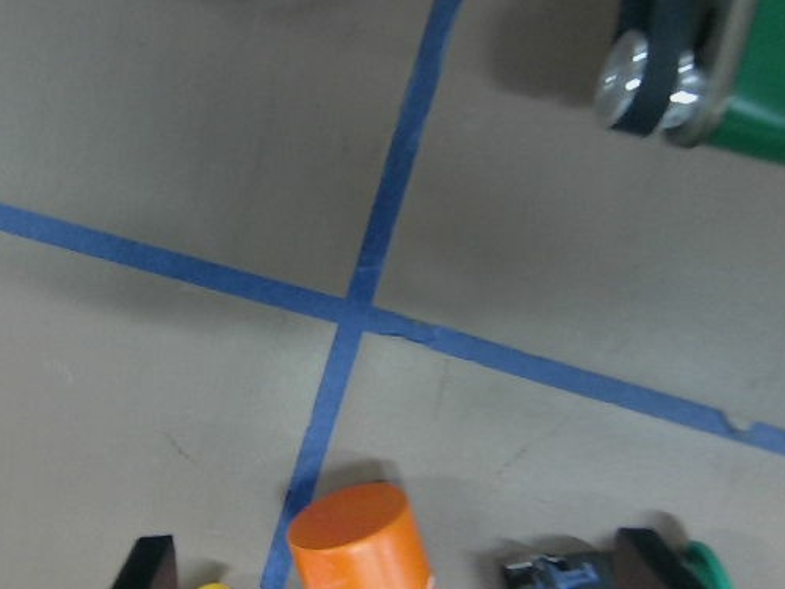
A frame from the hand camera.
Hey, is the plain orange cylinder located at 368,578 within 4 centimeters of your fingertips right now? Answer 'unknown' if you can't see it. No.
